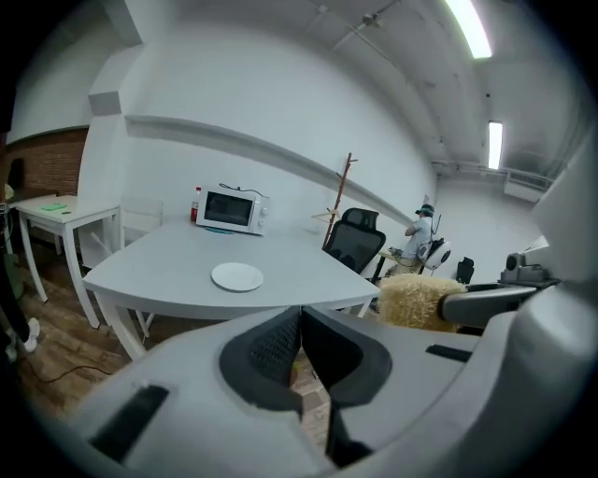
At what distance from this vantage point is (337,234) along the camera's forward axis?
4.197 feet

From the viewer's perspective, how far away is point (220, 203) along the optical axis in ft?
2.445

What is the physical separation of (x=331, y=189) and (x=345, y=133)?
2.159ft

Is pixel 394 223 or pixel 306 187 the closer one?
pixel 306 187

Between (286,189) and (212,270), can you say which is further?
(286,189)

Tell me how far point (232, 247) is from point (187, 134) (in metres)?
1.152

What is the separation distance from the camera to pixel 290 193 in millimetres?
1400

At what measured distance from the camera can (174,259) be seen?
35.8cm

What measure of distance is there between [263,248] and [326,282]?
361mm

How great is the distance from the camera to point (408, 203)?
225.9 cm

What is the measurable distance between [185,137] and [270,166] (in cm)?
81.4

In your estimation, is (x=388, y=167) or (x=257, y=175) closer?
(x=257, y=175)

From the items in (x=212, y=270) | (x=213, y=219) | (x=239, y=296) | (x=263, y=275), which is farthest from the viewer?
(x=213, y=219)

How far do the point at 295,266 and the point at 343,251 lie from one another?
693 millimetres

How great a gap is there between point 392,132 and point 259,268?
8.389 ft

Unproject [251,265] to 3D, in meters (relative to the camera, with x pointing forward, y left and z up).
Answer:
(0.497, 0.175, -0.102)

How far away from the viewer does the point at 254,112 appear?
2.968 ft

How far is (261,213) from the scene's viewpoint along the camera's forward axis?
85.3 centimetres

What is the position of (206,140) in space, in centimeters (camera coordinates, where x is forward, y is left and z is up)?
(93.6, 79.3, 83.5)

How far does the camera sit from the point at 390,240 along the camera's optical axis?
2.435m

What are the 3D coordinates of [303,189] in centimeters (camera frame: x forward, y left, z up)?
(144.4, -3.7, 51.7)

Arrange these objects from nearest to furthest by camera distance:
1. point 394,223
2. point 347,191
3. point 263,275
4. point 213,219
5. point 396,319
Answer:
point 396,319, point 263,275, point 213,219, point 347,191, point 394,223

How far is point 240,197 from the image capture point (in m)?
0.784
